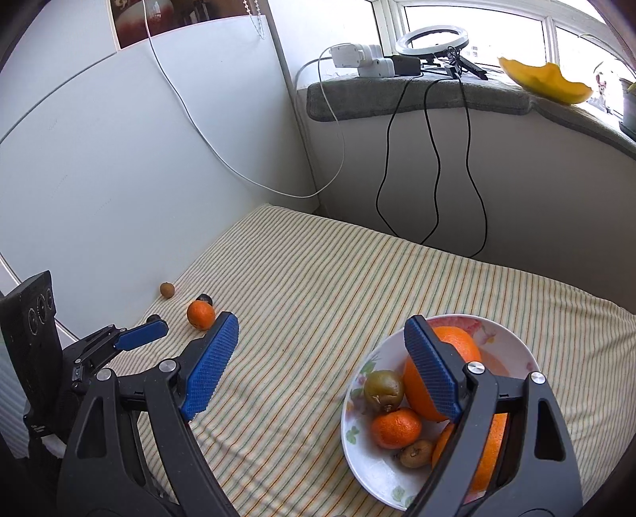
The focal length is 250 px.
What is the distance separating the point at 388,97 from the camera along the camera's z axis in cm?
34.0

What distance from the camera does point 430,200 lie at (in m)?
0.41

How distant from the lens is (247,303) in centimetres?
30.7

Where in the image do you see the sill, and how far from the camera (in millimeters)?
(417, 96), 306 millimeters

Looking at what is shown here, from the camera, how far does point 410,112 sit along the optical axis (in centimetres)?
33.2

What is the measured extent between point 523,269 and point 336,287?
0.41 meters

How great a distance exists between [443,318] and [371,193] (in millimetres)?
344

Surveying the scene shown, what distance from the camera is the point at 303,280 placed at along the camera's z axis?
0.32m

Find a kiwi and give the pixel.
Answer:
[416,453]

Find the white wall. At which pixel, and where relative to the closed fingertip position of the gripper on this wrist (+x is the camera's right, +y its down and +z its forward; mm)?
(119, 159), offset (-292, -169, 119)

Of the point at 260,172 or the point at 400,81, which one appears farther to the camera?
the point at 260,172

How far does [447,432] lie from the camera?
0.404 ft

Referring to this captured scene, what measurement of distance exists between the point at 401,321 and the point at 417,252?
0.10 meters

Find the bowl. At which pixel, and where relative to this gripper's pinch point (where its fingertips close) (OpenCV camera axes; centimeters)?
(358,449), offset (2.8, 11.5, 1.0)

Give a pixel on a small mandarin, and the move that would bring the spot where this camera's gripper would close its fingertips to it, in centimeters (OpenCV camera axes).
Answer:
(396, 428), offset (5.3, 8.8, 0.3)

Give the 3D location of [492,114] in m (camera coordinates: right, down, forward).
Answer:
(0.257, -0.203, 0.252)

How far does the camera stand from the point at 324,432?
6.86 inches

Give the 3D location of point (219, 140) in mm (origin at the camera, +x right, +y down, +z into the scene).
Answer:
(-178, -197, 377)

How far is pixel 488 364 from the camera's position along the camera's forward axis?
6.55 inches

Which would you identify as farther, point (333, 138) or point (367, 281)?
point (333, 138)

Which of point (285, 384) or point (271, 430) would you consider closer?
point (271, 430)

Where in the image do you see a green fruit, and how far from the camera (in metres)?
(384, 390), 0.153 metres

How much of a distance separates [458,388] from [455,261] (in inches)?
9.88
